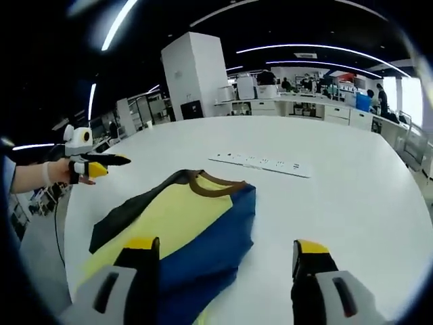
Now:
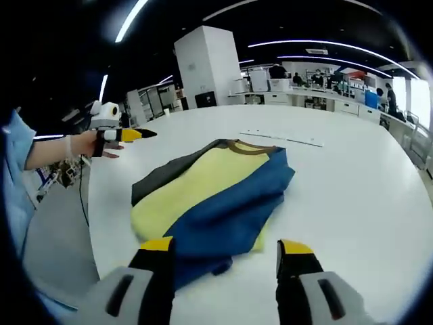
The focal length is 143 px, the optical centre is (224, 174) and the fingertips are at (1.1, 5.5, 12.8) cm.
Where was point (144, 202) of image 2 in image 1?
[101, 253]
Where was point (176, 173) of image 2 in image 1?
[130, 218]
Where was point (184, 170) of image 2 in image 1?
[138, 214]
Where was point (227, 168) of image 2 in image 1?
[185, 214]
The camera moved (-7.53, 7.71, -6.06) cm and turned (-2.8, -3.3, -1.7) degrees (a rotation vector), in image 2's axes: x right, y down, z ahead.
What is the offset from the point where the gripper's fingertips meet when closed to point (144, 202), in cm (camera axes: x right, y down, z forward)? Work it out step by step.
Same point in image 1: (101, 253)
Lens distortion: too large to triangulate
Depth ≈ 21.4 cm
Right of the camera ≈ -13.7 cm
Down from the camera ≈ 4.9 cm
Offset = (right, down, depth) - fingertips = (-13.7, 4.9, 21.4) - (1.1, 5.5, 12.8) = (-14.8, -0.6, 8.6) cm
Between the fingers? no
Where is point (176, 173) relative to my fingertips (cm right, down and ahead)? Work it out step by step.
Same point in image 1: (130, 218)
Lens distortion: too large to triangulate
Depth ≈ 31.0 cm
Right of the camera ≈ -10.8 cm
Down from the camera ≈ -0.1 cm
Offset = (right, down, depth) - fingertips = (-10.8, -0.1, 31.0) - (1.1, 5.5, 12.8) = (-11.9, -5.6, 18.2) cm
Between the fingers? no
